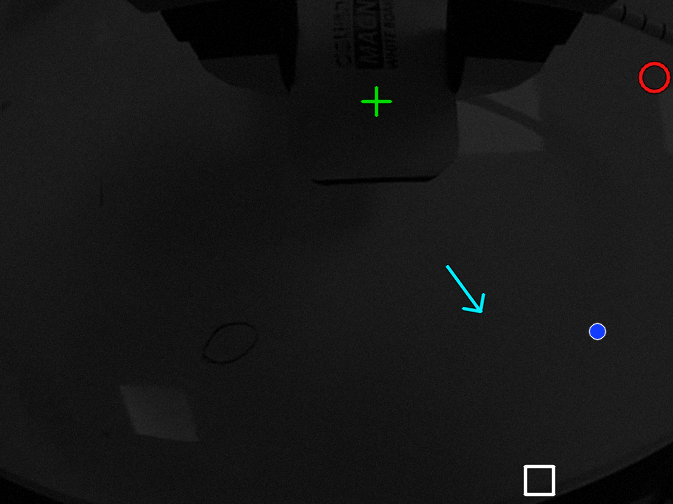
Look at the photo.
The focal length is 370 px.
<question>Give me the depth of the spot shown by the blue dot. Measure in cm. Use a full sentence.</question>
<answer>From the viewpoint of this photo, the spot shown by the blue dot is 17.2 cm away.</answer>
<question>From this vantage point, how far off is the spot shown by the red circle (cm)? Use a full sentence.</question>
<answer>Looking through the camera, the spot shown by the red circle is about 15.3 cm away.</answer>
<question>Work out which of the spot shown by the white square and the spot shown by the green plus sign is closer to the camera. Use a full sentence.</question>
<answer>When the spot shown by the white square and the spot shown by the green plus sign are compared by distance to the camera, the closer is the spot shown by the green plus sign.</answer>
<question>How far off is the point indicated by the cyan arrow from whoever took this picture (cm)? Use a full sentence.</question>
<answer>Along the camera's viewing axis, the point indicated by the cyan arrow is 17.5 cm out.</answer>
